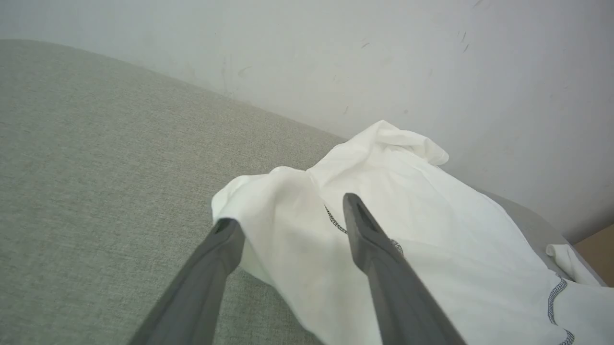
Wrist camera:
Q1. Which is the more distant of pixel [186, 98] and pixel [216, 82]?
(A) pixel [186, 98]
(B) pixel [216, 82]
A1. B

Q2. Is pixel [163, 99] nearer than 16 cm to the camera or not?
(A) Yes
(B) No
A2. B

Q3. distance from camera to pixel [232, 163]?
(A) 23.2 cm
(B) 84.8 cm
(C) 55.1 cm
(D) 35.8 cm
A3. A

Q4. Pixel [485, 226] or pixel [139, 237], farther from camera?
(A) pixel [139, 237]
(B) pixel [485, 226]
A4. B

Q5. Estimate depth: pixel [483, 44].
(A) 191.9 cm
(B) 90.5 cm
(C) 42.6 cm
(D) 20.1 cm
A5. C

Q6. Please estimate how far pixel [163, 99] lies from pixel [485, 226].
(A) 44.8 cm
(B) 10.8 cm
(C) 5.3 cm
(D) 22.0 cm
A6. A

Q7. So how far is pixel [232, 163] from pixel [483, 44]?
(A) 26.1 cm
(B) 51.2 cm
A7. B

